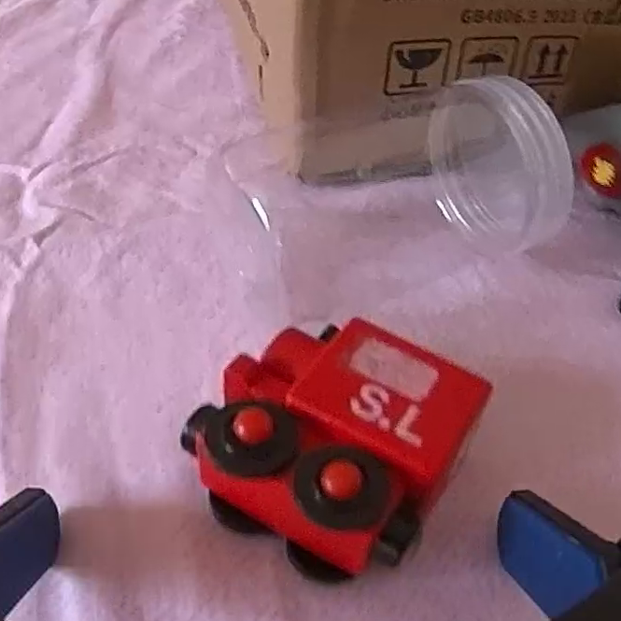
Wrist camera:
depth of the pink cloth
Give it in cm. No need to be exact. Write numbers in words.
=> Nineteen centimetres
the red toy train at (x=335, y=440) how wide
Give it in cm. No need to be exact. Write numbers in words.
=> Five centimetres
